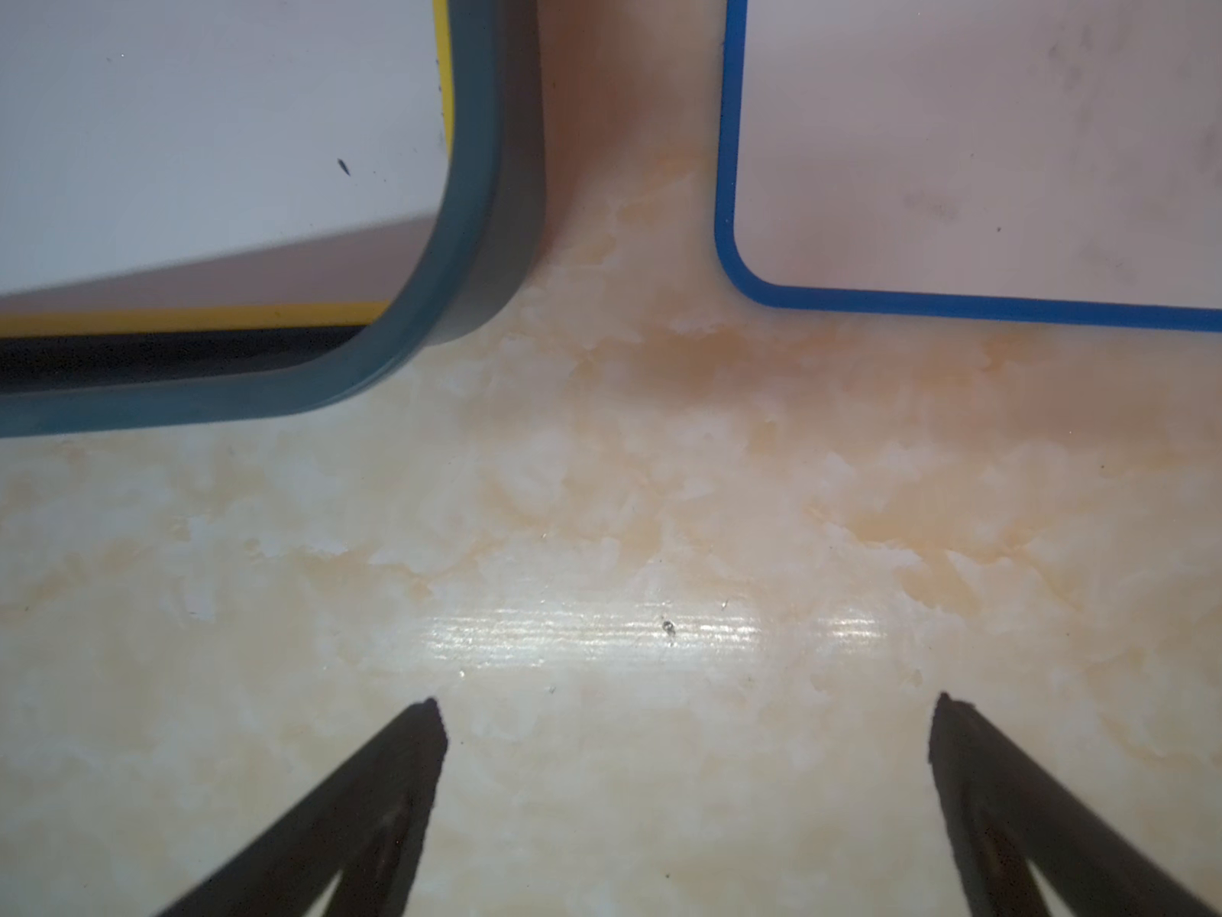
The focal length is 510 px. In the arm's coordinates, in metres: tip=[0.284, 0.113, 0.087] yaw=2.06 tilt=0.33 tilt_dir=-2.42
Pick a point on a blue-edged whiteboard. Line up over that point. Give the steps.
Blue-edged whiteboard: at (1047, 160)
Where the gripper would land: (697, 576)
Gap right in the picture ≈ 0.096 m
Gap up in the picture ≈ 0.118 m
Picture right, in the arm's axes = (cos(yaw), sin(yaw)) = (cos(2.06), sin(2.06)) = (-0.470, 0.883)
Picture up, in the arm's axes = (-sin(yaw), cos(yaw)) = (-0.883, -0.470)
Move = gap right × picture right + gap up × picture up = 0.096 × (-0.470, 0.883) + 0.118 × (-0.883, -0.470) = (-0.149, 0.029) m
New position = tip + move = (0.284, 0.113) + (-0.149, 0.029) = (0.135, 0.142) m
Length of the move = √((-0.149)² + 0.029²) = 0.152 m
Lined up already (within 0.02 m)? 0.152 ≥ 0.02, so no
